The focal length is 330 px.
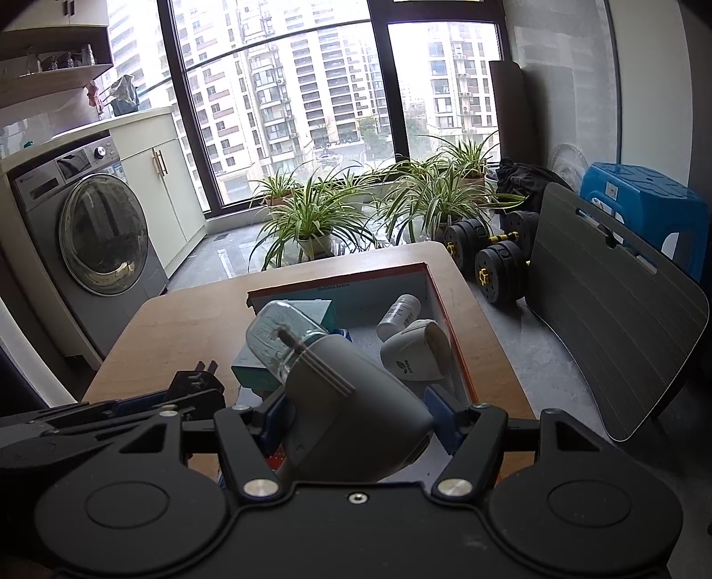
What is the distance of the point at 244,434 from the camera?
0.078 metres

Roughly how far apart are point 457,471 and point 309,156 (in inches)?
75.58

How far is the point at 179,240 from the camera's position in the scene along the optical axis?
5.073 feet

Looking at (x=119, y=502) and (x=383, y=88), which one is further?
(x=383, y=88)

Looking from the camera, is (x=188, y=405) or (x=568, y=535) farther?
(x=188, y=405)

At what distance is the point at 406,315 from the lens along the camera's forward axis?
0.334m

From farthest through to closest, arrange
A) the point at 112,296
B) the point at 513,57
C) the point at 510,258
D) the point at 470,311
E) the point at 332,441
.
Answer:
the point at 513,57 > the point at 112,296 > the point at 510,258 > the point at 470,311 > the point at 332,441

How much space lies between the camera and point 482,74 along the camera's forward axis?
1.392m

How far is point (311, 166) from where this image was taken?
1758 millimetres

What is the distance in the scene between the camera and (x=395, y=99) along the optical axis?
4.920 ft

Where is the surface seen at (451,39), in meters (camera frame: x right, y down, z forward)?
(0.502, -1.476, 1.286)

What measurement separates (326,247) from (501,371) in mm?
1047

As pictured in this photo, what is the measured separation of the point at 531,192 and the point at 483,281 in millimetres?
488

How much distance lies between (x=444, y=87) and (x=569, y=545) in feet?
6.415

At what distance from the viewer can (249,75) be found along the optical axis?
141.7 cm

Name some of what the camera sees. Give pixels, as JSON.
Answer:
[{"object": "clear glass bulb", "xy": [280, 336]}]

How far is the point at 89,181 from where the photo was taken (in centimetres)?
83.0

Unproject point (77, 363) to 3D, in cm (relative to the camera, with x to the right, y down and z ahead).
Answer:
(-110.1, 19.7, 94.4)
